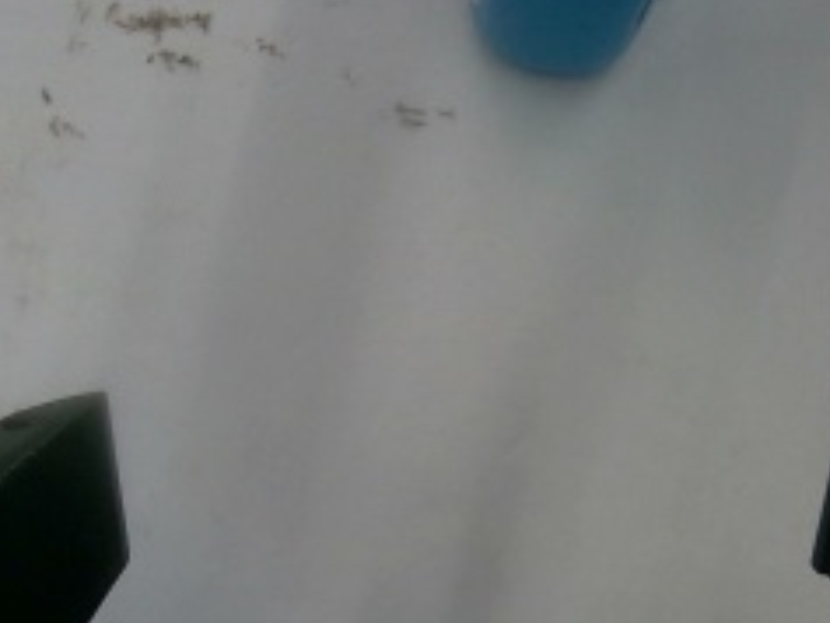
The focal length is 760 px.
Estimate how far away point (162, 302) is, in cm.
21.1
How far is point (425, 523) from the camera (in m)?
0.205
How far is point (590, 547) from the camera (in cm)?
20.3
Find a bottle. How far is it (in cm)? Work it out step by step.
Location: (558, 22)
Edges: (481, 28), (635, 28)
Size in pixels = 635 - 481 = 154 px
True size: about 3.8 cm
Distance from the camera = focal length * true size / size in pixels = 760 * 3.8 / 154 = 18.8 cm
